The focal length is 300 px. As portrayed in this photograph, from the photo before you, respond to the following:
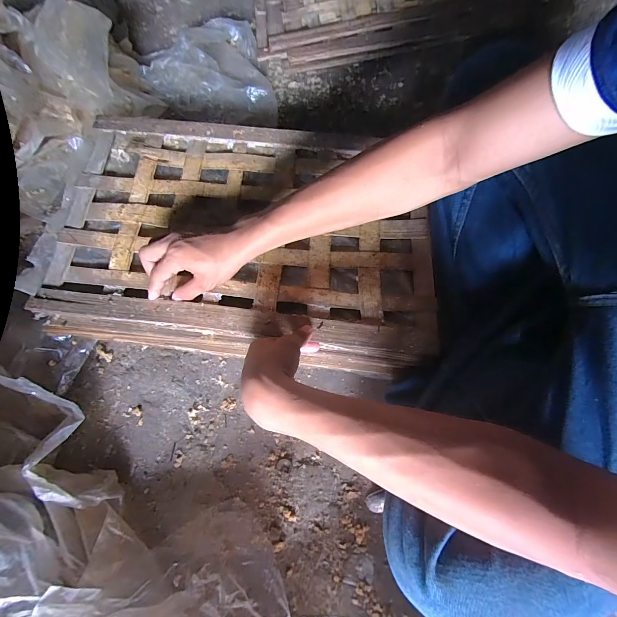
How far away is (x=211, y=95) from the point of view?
1.939ft

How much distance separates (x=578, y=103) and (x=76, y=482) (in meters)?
0.633

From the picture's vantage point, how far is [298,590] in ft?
1.282

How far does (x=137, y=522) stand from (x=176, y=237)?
0.395 meters

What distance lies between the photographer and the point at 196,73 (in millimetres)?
610

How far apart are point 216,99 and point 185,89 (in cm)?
6.2

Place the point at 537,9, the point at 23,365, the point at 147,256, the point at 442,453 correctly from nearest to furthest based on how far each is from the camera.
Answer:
1. the point at 442,453
2. the point at 147,256
3. the point at 23,365
4. the point at 537,9

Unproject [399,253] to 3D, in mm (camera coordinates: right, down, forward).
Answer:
(129, -78, 425)

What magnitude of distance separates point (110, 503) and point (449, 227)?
56.7cm

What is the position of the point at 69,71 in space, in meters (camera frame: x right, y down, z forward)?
(-0.408, -0.404, 0.508)

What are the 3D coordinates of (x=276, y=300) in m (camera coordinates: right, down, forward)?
(-0.043, -0.011, 0.404)

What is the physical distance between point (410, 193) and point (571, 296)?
0.201 metres

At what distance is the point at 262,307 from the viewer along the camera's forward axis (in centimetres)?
39.9

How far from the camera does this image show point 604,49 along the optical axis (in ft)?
0.585

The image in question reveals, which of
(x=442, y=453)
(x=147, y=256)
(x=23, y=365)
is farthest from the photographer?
(x=23, y=365)

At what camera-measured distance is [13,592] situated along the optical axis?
29.8cm

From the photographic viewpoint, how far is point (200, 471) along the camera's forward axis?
1.444 feet

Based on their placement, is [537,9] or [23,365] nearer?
[23,365]

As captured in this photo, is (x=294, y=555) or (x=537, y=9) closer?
(x=294, y=555)

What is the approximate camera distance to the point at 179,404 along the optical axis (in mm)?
465

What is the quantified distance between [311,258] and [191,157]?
0.256m

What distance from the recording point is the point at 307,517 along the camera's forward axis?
16.48 inches

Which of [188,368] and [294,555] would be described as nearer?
[294,555]
